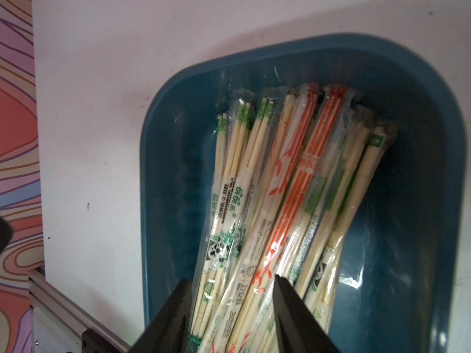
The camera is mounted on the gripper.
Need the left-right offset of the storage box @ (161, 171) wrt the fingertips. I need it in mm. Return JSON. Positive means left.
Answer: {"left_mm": 63}
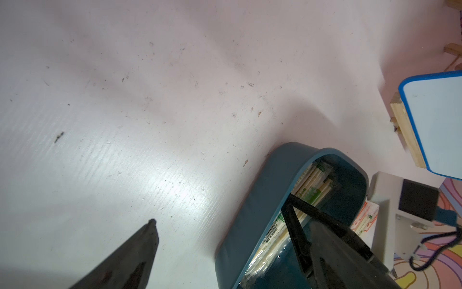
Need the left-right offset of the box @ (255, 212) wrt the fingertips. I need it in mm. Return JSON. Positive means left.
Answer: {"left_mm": -29}
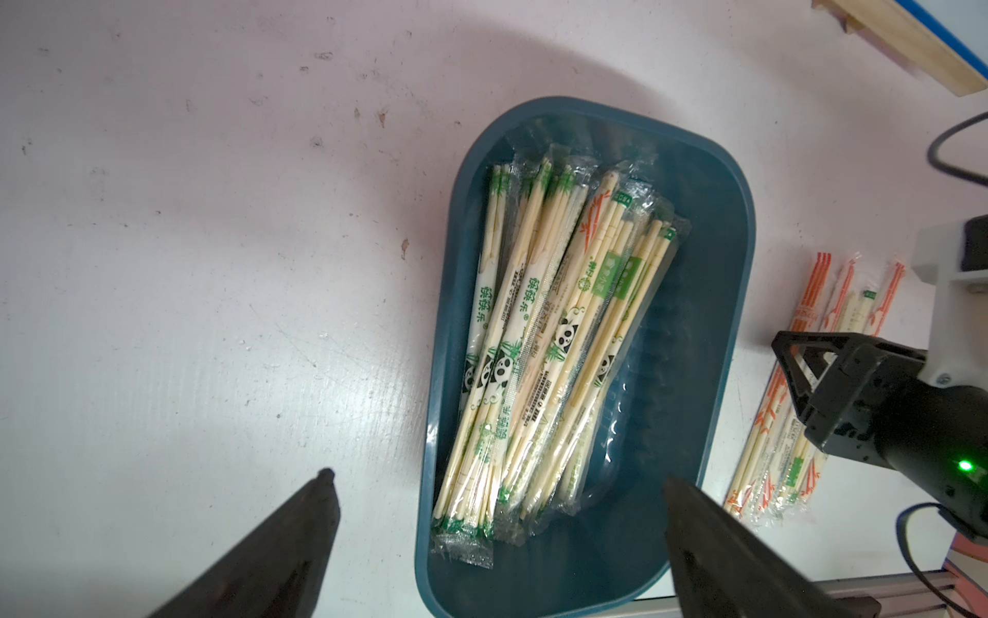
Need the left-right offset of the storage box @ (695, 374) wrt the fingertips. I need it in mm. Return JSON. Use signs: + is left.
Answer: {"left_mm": -124}
